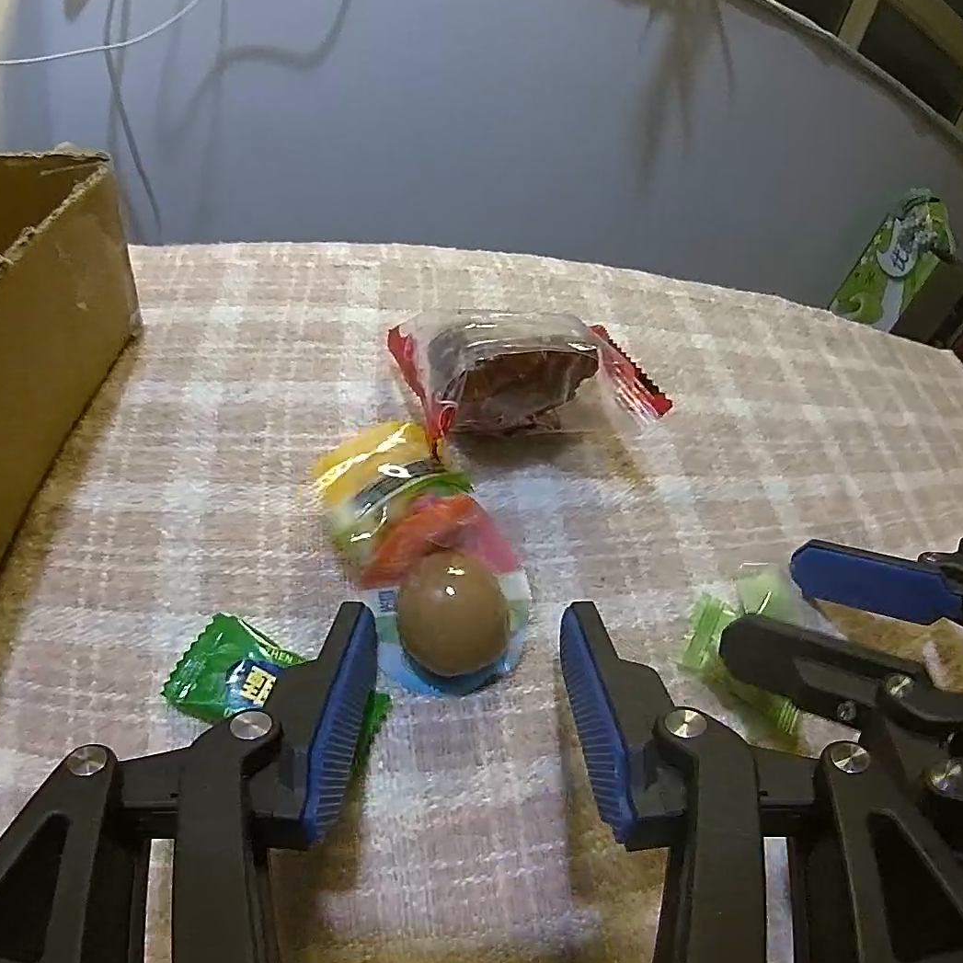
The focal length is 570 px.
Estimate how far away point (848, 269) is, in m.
0.73
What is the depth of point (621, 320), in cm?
22.8
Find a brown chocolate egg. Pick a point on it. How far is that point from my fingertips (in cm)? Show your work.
Where the fingertips would meet: pixel (468, 617), depth ≈ 13.1 cm
Brown chocolate egg: pixel (451, 601), depth ≈ 11.8 cm
Forward = object depth − fingertip depth = 11.8 − 13.1 = -1.3 cm
Right of the fingertips ≈ -0.4 cm
Down from the fingertips ≈ -0.7 cm
Straight-line distance = √(forward² + right² + down²) = √((-1.3)² + (-0.4)² + (-0.7)²) = 1.5 cm
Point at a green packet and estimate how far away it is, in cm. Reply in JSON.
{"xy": [231, 667], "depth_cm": 11.2}
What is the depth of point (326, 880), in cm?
9.2
